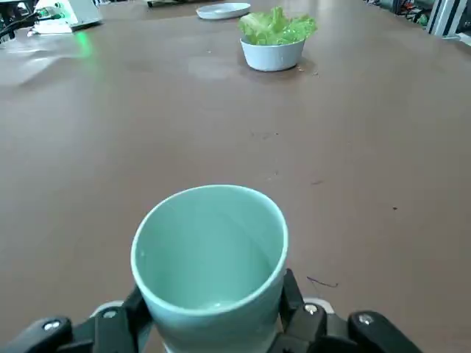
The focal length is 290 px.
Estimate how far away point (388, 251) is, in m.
0.208
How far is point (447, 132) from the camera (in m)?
0.321
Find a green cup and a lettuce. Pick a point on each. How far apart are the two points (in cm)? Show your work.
Green cup: pixel (210, 249), depth: about 15.2 cm
Lettuce: pixel (263, 29), depth: about 54.2 cm
Gap in the image plane: about 33.0 cm
Depth gap = 54.2 - 15.2 = 39.0 cm
Distance = sqrt(gap in the image plane^2 + depth gap^2) = sqrt(33.0^2 + 39.0^2) = 51.1 cm
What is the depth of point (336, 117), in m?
0.366
